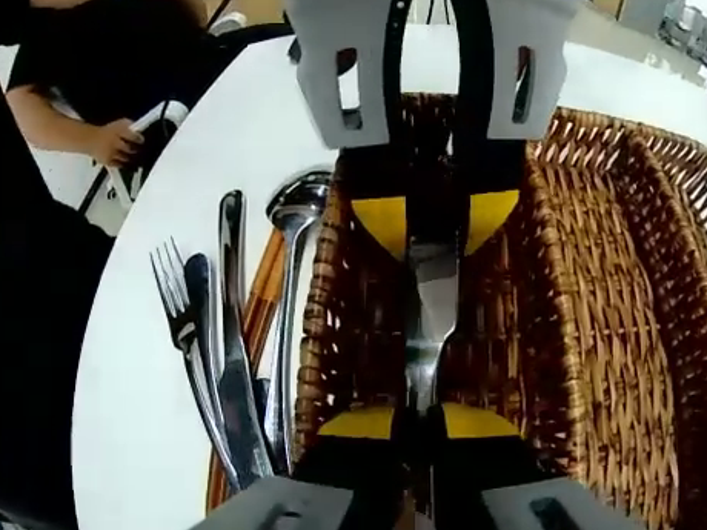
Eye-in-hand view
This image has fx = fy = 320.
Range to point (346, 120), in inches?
Around 3.9 in

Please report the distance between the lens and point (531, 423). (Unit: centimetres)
Around 10.6 cm

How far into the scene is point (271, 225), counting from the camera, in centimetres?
Around 19.2 cm

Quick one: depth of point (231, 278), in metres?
Around 0.176 m

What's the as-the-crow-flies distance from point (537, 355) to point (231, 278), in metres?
Around 0.159 m

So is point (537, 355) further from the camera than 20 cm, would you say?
No

